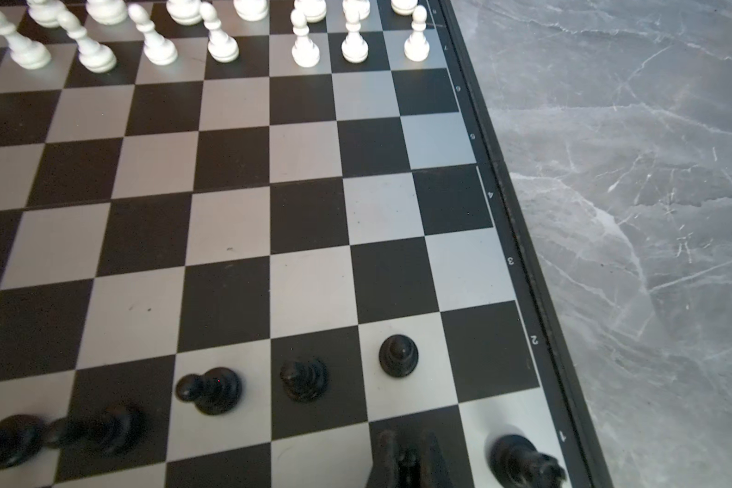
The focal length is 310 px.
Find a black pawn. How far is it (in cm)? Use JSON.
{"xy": [212, 390], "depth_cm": 10.8}
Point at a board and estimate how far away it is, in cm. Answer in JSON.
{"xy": [246, 214], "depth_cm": 14.8}
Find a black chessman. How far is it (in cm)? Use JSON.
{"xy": [517, 463], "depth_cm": 10.6}
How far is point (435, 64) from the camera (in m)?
0.20
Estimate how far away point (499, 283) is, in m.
0.14
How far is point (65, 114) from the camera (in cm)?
16.2
